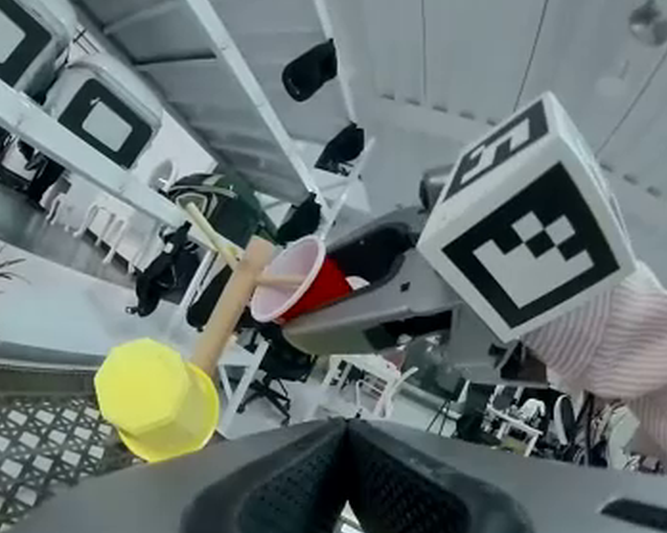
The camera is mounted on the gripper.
Query: Work out which of the mug tree at (232, 300) and the spot at pixel (482, 43) is closer to the camera.
Result: the mug tree at (232, 300)
Query: Work out which of the spot at pixel (443, 100) and the spot at pixel (129, 280) is closer to the camera.
Result: the spot at pixel (443, 100)
Query: Work out which of the spot at pixel (380, 64) and the spot at pixel (261, 129) is closer to the camera.
Result: the spot at pixel (261, 129)
Query: Work out which of the spot at pixel (351, 238) and the spot at pixel (338, 139) is closer to the camera.
Result: the spot at pixel (351, 238)
Query: Please determine how far apart the spot at pixel (129, 280) and the mug tree at (232, 300) are.
Result: ~12.4 ft
Query: Measure how far the spot at pixel (261, 129) and the spot at pixel (351, 238) are from each other.
Result: ~2.9 ft
